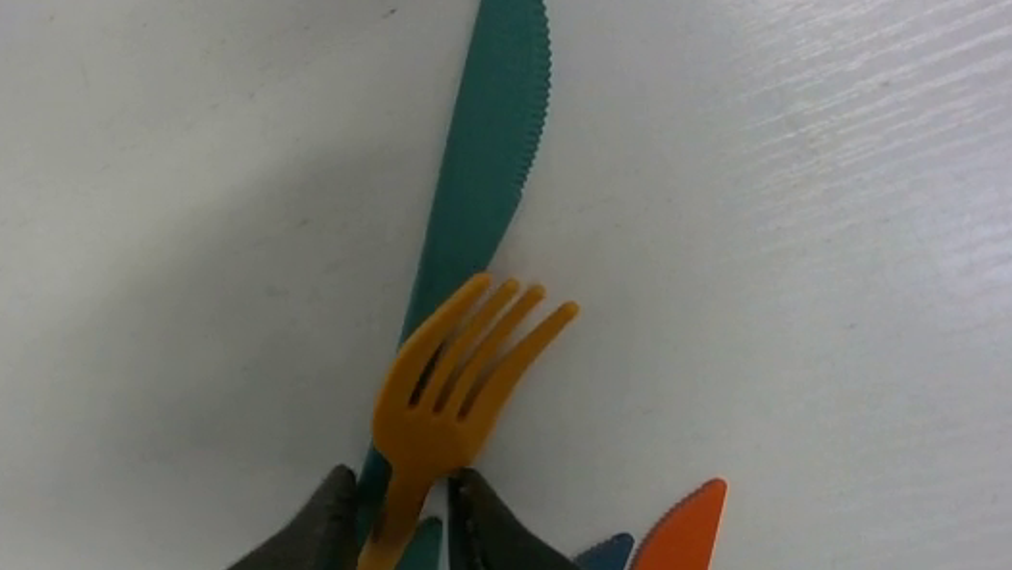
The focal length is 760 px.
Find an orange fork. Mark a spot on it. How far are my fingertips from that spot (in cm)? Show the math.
Where the fingertips would meet: pixel (403, 482), depth ≈ 14.9 cm
Orange fork: pixel (462, 378), depth ≈ 13.0 cm
Ahead = object depth - fingertip depth = 13.0 - 14.9 = -1.9 cm
Right of the fingertips ≈ 1.0 cm
Down from the fingertips ≈ -2.1 cm
Total distance = sqrt(ahead^2 + right^2 + down^2) = sqrt((-1.9)^2 + 1.0^2 + (-2.1)^2) = 3.0 cm
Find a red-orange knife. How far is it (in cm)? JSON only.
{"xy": [680, 542], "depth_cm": 14.4}
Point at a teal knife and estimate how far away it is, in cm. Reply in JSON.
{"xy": [493, 128], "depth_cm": 11.7}
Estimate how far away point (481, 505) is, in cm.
12.0
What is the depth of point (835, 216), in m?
0.112
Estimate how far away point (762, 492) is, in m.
0.136
